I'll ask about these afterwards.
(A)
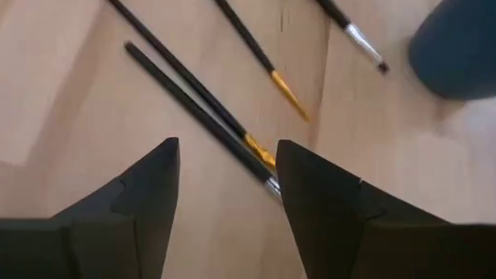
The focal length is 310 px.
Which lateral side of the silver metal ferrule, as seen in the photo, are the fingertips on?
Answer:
left
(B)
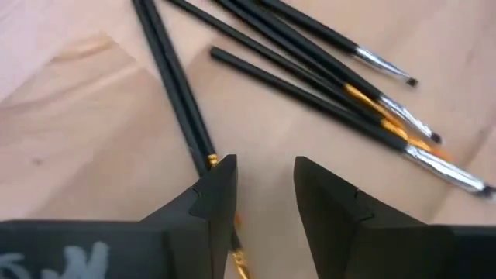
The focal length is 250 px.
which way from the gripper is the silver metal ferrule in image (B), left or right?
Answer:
right
